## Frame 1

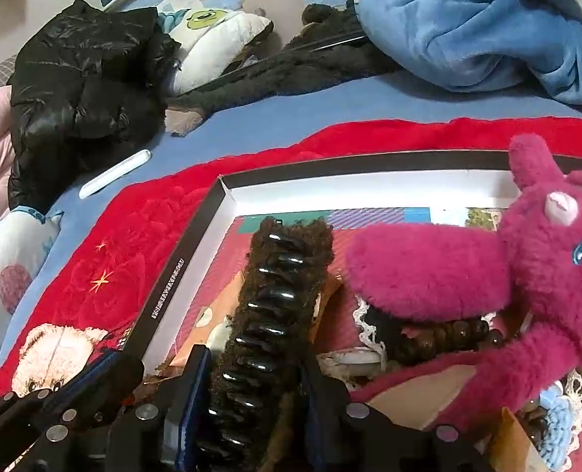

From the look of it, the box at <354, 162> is 0.21 m from the camera.
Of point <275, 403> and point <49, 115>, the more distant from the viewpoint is point <49, 115>.
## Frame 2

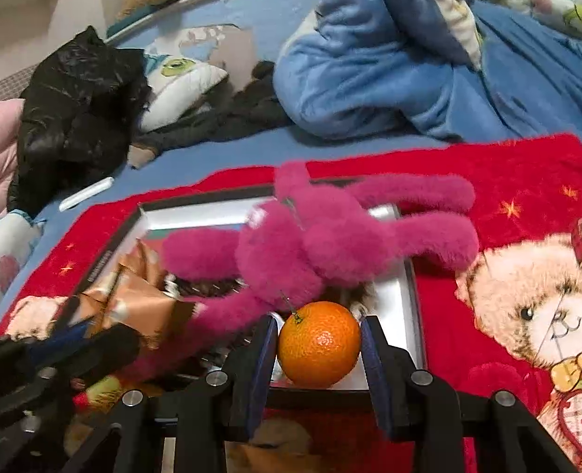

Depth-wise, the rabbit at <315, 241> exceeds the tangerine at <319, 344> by 0.05 m.
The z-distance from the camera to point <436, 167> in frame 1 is 0.19 m.
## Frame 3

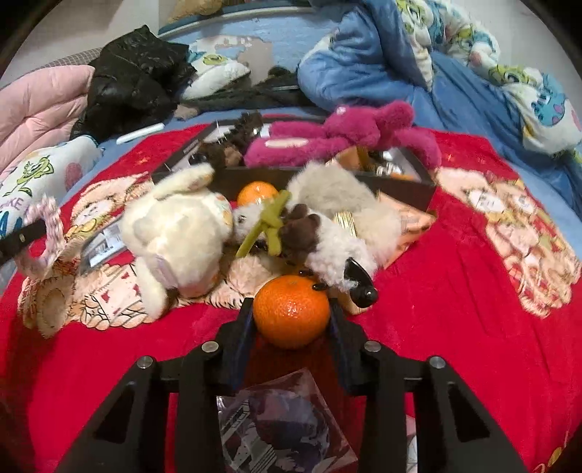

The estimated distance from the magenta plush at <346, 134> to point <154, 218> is 0.21 m.
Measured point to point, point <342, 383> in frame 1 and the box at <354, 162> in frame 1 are 0.16 m apart.
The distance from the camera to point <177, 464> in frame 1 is 0.05 m.
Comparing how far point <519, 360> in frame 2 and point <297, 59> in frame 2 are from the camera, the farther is point <297, 59> in frame 2.
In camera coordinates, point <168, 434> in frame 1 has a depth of 0.06 m.
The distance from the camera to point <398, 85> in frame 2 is 0.42 m.
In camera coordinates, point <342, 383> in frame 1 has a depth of 0.09 m.
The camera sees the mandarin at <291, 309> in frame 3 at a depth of 0.10 m.
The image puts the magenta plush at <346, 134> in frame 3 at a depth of 0.22 m.
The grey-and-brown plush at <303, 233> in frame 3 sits 0.10 m from the camera.
